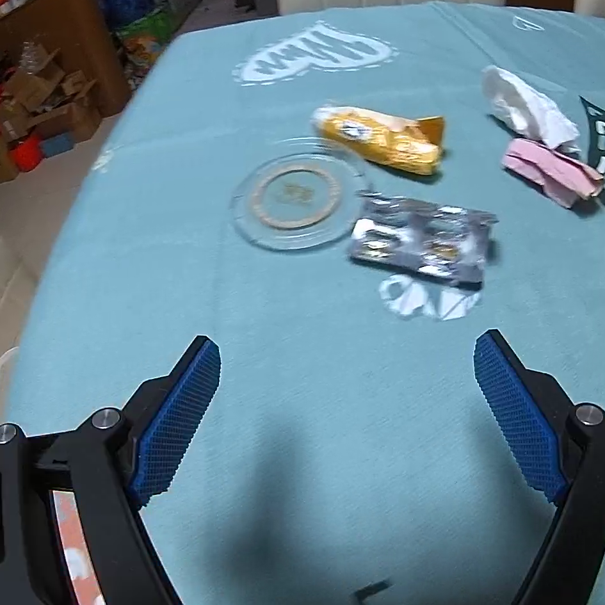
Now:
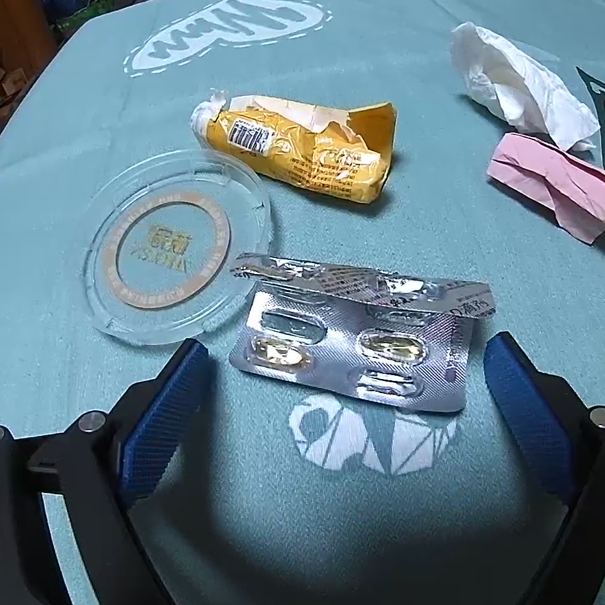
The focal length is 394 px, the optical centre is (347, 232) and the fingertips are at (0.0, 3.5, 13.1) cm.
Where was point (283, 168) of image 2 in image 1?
[375, 152]
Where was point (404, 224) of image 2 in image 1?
[448, 188]
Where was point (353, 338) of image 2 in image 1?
[419, 243]
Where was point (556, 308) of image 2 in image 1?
[541, 243]
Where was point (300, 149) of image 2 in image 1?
[387, 140]
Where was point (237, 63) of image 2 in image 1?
[329, 83]
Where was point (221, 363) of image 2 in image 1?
[338, 257]
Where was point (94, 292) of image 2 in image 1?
[243, 221]
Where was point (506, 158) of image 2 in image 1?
[513, 153]
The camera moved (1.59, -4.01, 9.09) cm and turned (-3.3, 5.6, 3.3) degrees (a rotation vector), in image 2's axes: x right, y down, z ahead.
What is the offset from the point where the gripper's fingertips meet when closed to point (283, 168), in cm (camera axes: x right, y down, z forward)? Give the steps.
In image 1: (375, 152)
Lens distortion: small
Without the rotation = (375, 152) rotated by (3.3, -5.6, -3.3) degrees = (331, 128)
Shift in x = 331 - 283 = 48 px
Pixels from centre = 331 - 347 = -16 px
Depth = (focal length * move right - pixels from centre * move ahead) / shift = (394 * 1.59 - (-16) * 9.09) / 48 = (626.46 - (-145.44)) / 48 = 771.9 / 48 = 16.1 cm
Right of the camera = (x - centre x) * depth / focal length = (283 - 347) * 16.1 / 394 = -2.6 cm
Down from the camera = (y - centre y) * depth / focal length = (168 - 232) * 16.1 / 394 = -2.6 cm
Offset = (right, down, depth) - fingertips = (-2.6, -2.6, 16.1) - (0.0, 3.5, 13.1) = (-2.6, -6.1, 3.0) cm
Would closing now pinch that exact spot? no
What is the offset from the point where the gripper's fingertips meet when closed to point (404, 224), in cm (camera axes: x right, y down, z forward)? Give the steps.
In image 1: (448, 188)
Lens distortion: small
Without the rotation = (448, 188) rotated by (3.3, -5.6, -3.3) degrees = (405, 161)
Shift in y = 161 - 224 = -63 px
Pixels from centre = 161 - 232 = -71 px
Depth = (focal length * move down - pixels from centre * move ahead) / shift = (394 * (-4.01) - (-71) * 9.09) / (-63) = (-1579.94 - (-645.39)) / (-63) = -934.55 / (-63) = 14.8 cm
Right of the camera = (x - centre x) * depth / focal length = (404 - 347) * 14.8 / 394 = 2.1 cm
Down from the camera = (y - centre y) * depth / focal length = (224 - 232) * 14.8 / 394 = -0.3 cm
Offset = (right, down, depth) - fingertips = (2.1, -0.3, 14.8) - (0.0, 3.5, 13.1) = (2.1, -3.8, 1.7) cm
Would closing now pinch that exact spot? no
